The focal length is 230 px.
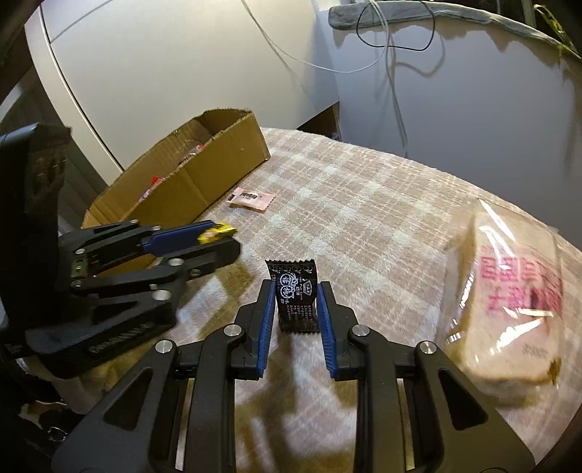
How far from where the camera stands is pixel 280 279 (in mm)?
125

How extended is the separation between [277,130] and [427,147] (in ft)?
1.513

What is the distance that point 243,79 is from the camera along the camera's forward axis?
1.326 ft

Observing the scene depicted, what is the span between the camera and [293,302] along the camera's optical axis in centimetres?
12.3

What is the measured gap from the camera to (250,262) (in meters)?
0.179

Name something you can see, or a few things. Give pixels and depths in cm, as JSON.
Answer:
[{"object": "slim black wrapped snack", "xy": [296, 292], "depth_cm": 12.3}]

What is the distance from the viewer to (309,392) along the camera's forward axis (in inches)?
4.29

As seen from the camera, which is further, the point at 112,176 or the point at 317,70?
the point at 317,70

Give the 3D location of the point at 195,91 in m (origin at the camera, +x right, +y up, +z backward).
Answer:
(-0.191, 0.285, -0.352)

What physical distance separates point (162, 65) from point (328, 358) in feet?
1.583

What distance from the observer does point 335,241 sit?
168 millimetres

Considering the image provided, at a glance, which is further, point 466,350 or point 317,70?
point 317,70

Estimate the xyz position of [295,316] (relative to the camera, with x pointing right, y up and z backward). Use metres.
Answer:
(0.003, -0.046, -0.126)

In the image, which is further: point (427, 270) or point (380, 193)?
point (380, 193)

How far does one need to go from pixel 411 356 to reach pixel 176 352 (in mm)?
85

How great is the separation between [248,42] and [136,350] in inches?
22.45

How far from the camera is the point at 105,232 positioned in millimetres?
128

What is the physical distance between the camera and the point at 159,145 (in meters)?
0.300
